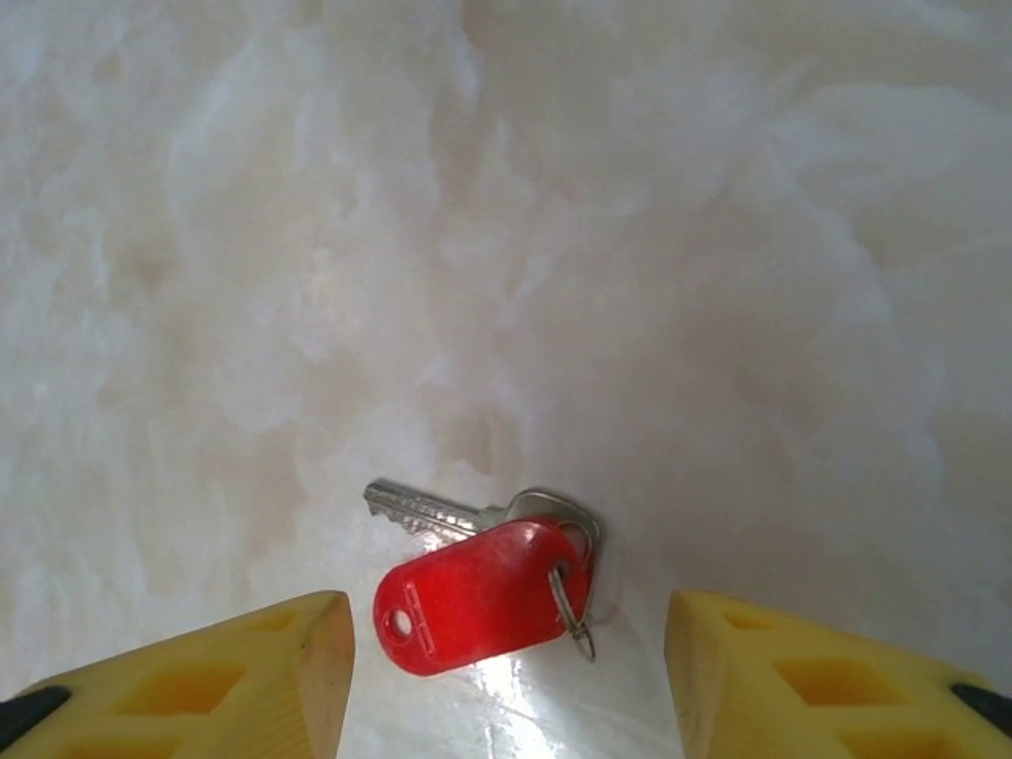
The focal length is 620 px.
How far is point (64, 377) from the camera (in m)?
0.182
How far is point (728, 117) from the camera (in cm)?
11.3
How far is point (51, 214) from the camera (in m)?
0.194
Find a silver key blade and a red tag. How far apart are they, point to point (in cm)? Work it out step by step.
Silver key blade: pixel (419, 513), depth ≈ 13.0 cm
Red tag: pixel (472, 601), depth ≈ 11.7 cm
Offset across the image ≈ 1.8 cm
Depth offset = 13.0 - 11.7 = 1.3 cm
Total distance = sqrt(offset across the image^2 + depth offset^2) = sqrt(1.8^2 + 1.3^2) = 2.2 cm
